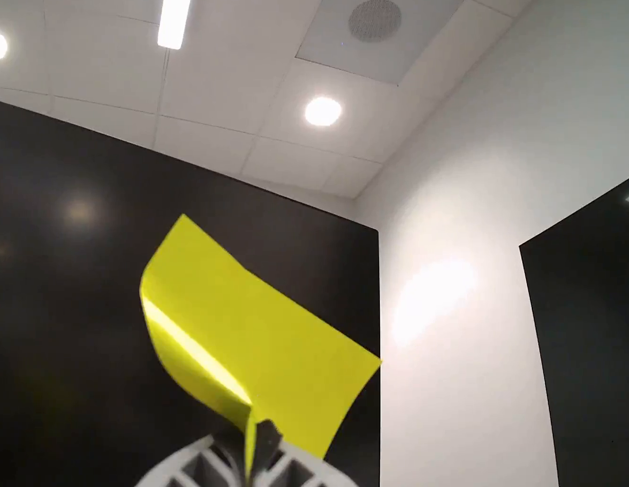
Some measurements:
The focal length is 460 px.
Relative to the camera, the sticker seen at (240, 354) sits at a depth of 14 cm.
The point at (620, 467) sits 122 cm from the camera.
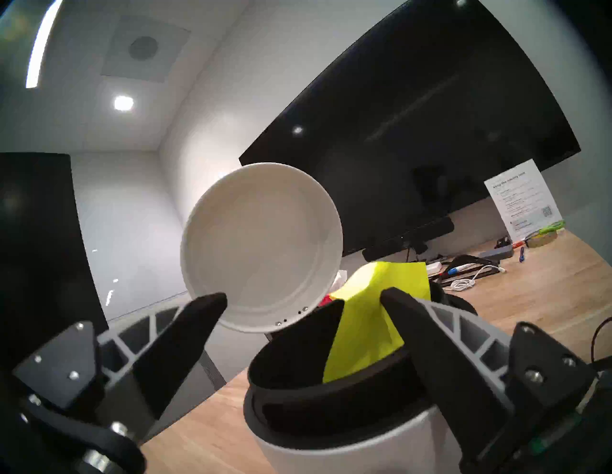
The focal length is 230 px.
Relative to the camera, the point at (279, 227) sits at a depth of 26 cm.
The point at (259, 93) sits 161 cm from the camera.
